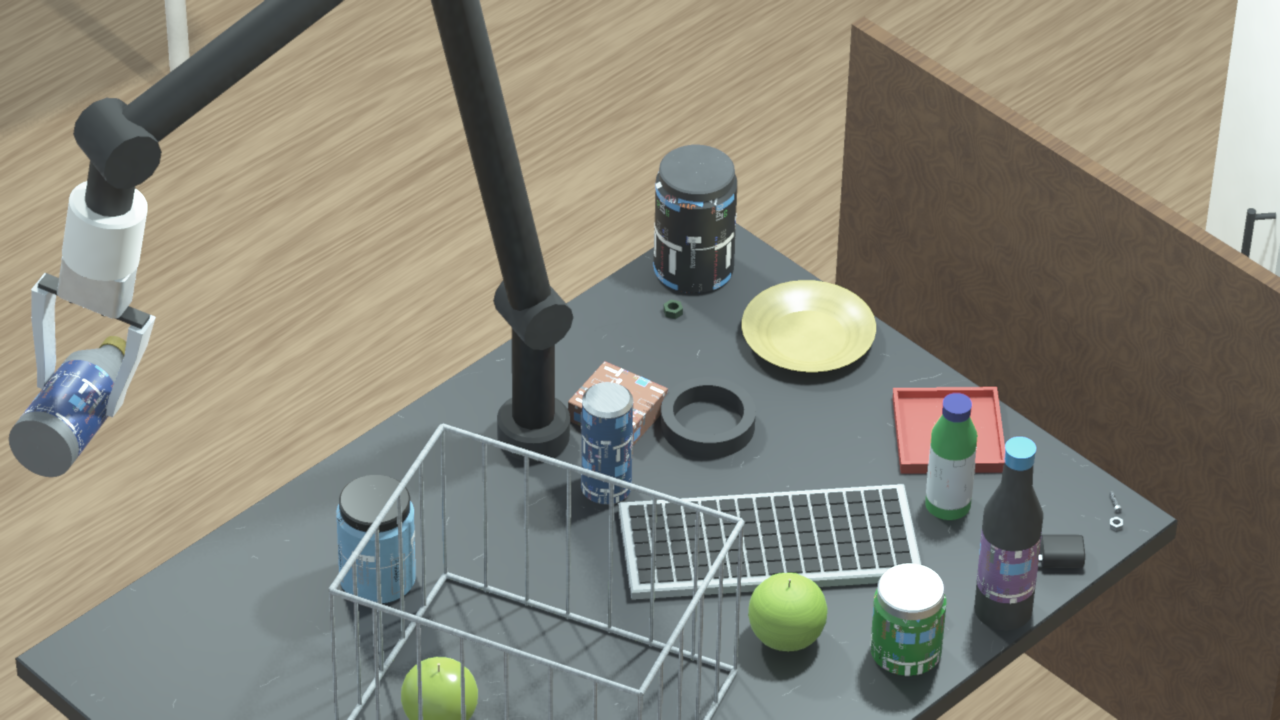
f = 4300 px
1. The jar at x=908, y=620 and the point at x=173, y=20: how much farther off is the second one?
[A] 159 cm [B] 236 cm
A
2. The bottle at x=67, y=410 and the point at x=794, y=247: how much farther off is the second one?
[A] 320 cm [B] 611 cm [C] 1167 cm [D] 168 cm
D
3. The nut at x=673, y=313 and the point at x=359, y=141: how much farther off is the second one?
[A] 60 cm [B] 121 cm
B
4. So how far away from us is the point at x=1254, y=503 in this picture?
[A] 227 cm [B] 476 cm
B
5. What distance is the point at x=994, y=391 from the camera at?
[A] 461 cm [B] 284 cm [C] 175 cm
A
